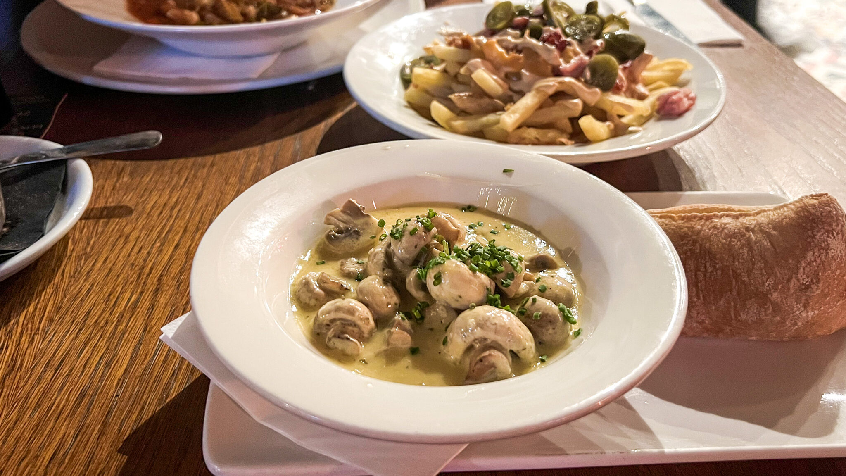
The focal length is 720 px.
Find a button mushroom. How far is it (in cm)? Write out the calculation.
Pixel: (488, 343)
Endpoints: (447, 342), (534, 343)
Apparent size = √((534 - 447)² + (343 - 342)²) = 87 px
Real size ≈ 3.7 cm
Distance = focal length · real size / apparent size = 720 · 3.7 / 87 = 30.6 cm
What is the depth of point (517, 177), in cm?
40.6
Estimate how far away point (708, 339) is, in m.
0.37
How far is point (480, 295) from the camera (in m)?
0.32
